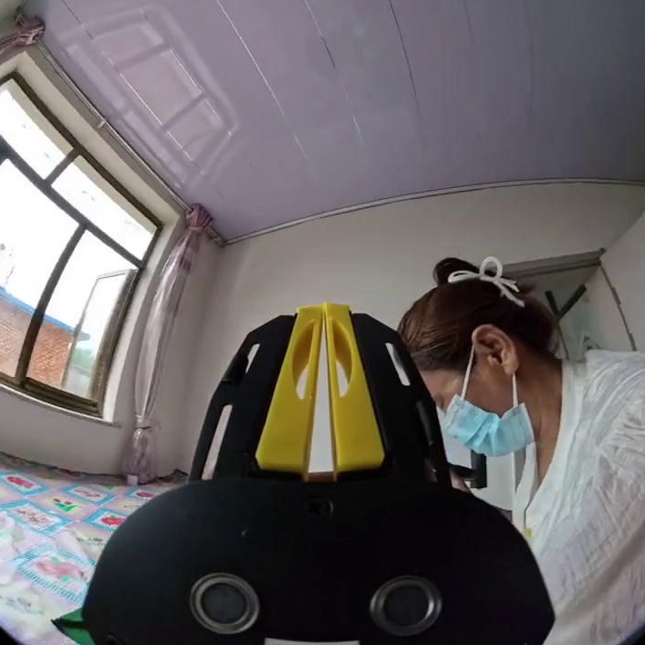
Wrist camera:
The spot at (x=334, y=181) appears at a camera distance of 1.82m.
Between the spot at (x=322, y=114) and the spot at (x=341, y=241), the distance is 0.99m.
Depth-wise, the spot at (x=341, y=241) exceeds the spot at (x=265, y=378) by 1.94m.
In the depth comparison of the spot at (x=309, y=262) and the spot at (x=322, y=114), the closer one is the spot at (x=322, y=114).
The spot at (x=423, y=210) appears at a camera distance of 1.82m.
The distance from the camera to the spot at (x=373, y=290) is 1.76m.
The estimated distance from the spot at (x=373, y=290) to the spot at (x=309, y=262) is 0.63m.
